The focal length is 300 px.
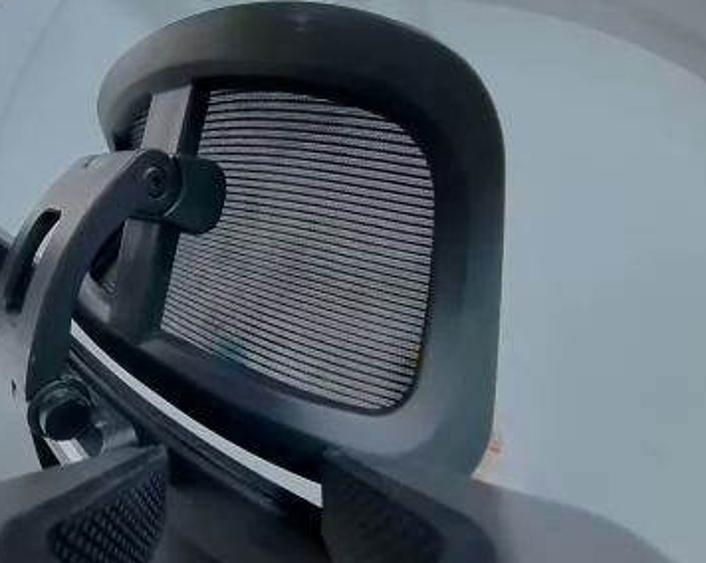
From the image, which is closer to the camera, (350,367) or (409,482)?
(409,482)

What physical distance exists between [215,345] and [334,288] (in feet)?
0.17

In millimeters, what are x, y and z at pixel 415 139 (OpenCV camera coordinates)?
(27, -57, 123)

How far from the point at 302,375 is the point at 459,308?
67mm

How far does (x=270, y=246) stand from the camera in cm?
11.6

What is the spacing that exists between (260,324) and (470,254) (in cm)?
8.8

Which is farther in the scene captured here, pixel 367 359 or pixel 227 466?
pixel 367 359

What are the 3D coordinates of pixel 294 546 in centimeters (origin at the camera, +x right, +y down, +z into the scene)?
(-1.2, 8.5, 7.6)

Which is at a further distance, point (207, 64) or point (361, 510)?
point (207, 64)

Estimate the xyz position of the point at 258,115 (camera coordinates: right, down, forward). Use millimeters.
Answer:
(-36, -72, 117)

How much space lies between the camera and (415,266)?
12.3 centimetres

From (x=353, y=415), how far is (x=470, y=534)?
6.0 cm

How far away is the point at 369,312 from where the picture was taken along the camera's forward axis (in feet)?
0.39

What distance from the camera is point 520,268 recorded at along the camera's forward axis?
91.0 cm

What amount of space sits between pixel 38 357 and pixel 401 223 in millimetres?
146

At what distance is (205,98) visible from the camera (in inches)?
4.43

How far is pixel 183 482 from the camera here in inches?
3.00

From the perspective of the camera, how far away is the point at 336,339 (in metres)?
0.12

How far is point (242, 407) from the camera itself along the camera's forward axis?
3.80 inches

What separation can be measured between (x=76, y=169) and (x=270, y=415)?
0.13 meters

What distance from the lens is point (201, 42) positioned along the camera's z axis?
0.350ft
